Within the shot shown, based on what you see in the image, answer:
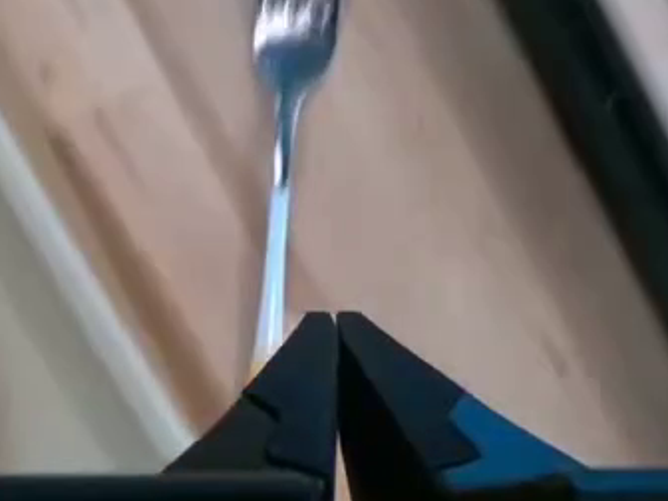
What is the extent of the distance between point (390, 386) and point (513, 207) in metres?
0.128

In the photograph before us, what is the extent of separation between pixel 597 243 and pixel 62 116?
16.5 cm

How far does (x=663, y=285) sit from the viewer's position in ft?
0.627

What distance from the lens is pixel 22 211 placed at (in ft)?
0.624

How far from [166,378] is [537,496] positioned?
17.1cm

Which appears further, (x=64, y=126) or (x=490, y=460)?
(x=64, y=126)

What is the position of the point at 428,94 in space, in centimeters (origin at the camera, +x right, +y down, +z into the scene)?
(2.7, -4.6, 19.1)

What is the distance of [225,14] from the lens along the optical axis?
189mm

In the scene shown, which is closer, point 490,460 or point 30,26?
point 490,460

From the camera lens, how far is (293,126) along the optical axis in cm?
19.2

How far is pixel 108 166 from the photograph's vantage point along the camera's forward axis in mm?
193

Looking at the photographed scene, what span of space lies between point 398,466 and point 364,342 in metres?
0.024

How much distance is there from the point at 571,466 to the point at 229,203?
5.76 inches

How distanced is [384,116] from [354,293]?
0.053 meters

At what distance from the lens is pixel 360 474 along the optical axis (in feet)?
0.281

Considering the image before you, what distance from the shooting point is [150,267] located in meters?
0.196

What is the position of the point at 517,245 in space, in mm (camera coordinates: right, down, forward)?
(53, -2, 195)

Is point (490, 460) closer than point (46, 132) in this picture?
Yes

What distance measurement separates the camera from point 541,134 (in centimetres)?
19.2

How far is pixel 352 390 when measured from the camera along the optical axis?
86mm

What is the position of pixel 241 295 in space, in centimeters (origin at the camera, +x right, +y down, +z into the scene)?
(-2.9, 1.4, 19.7)
